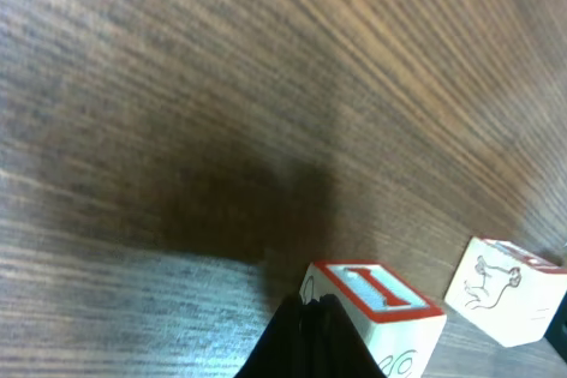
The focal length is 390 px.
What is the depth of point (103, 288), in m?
0.083
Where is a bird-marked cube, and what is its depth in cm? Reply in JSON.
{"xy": [399, 319], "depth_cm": 9.5}
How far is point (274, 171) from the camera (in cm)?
9.6
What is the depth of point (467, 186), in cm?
14.3
